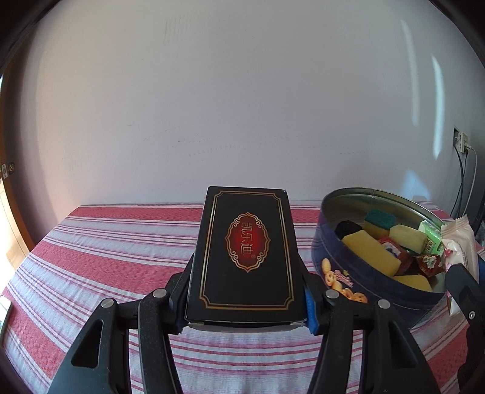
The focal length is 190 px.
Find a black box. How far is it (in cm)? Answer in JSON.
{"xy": [246, 281], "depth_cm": 8.4}
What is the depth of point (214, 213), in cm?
11.3
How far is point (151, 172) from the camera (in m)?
0.372
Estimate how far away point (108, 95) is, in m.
0.276
